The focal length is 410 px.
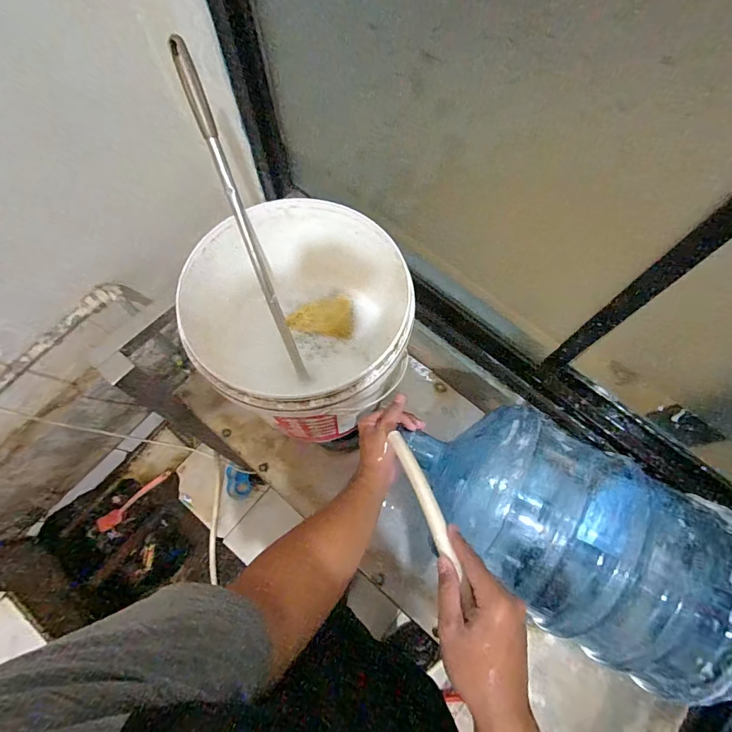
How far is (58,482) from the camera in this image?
1.24 metres

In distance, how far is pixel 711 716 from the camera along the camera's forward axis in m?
0.63

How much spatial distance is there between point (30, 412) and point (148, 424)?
395 millimetres

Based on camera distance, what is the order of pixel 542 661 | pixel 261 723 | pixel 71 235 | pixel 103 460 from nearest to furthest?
pixel 261 723, pixel 542 661, pixel 71 235, pixel 103 460

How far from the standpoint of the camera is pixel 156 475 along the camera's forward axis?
1.45 metres

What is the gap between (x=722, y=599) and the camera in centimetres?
44.1

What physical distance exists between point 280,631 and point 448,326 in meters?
0.63

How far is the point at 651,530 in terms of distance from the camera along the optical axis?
1.529 feet

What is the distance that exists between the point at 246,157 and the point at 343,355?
1.649 ft

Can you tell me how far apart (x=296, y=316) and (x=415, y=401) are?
286 millimetres

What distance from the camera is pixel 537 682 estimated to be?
25.11 inches

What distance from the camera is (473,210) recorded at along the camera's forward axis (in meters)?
0.75

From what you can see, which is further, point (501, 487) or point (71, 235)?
point (71, 235)

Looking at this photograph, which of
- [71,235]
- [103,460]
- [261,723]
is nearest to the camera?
[261,723]

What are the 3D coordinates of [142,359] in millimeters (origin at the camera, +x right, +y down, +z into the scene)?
(-638, -19, 1195)

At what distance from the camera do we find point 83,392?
1.08 metres

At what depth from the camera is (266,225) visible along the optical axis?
0.62 meters

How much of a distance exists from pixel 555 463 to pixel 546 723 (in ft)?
1.44

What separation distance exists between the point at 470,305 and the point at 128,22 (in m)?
0.83

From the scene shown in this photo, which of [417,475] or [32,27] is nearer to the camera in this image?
[417,475]

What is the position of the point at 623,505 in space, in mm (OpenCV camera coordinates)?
(309, 167, 483)

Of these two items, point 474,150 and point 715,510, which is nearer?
point 715,510

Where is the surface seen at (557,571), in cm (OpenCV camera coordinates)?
(22.2, 23.8, 47.0)
